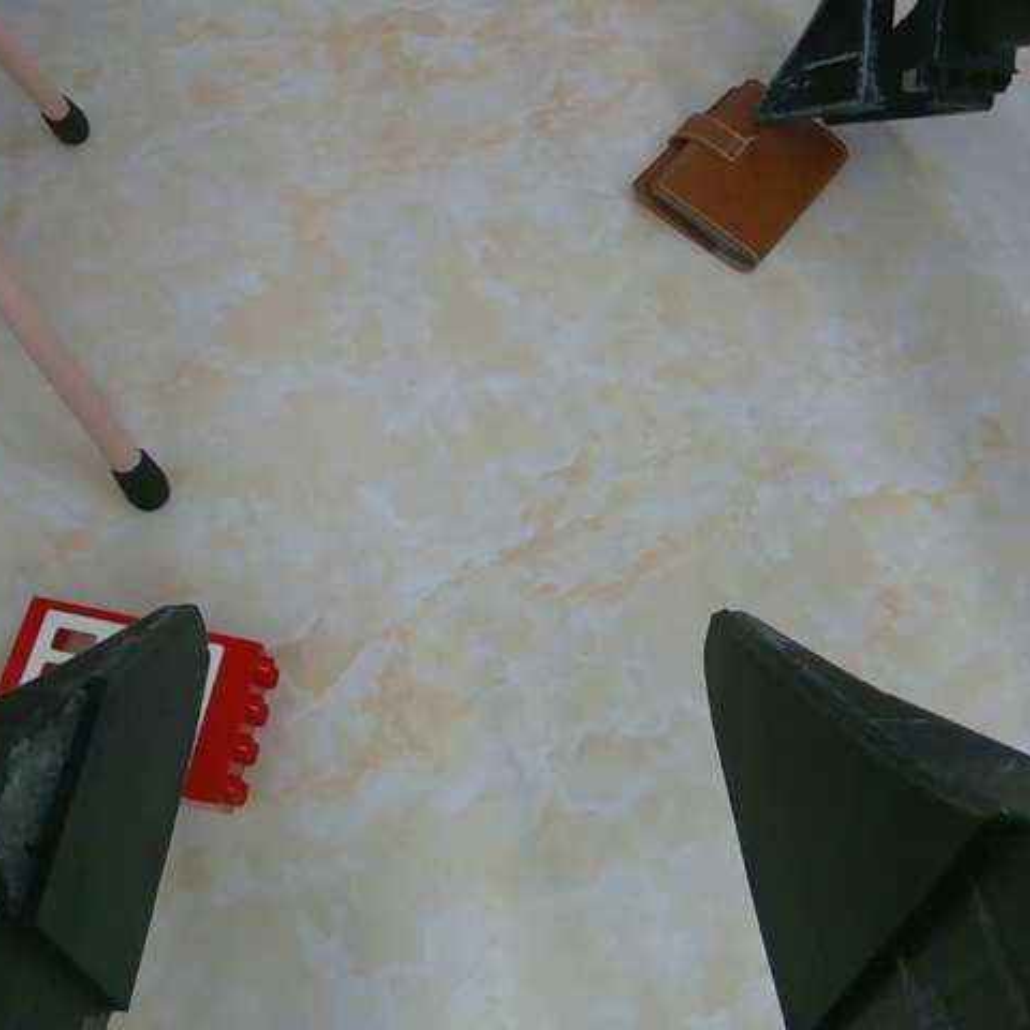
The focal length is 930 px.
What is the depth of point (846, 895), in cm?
9.5
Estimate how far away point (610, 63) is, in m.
0.559
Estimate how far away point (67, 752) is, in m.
0.098
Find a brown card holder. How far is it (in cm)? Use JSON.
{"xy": [732, 183], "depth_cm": 49.5}
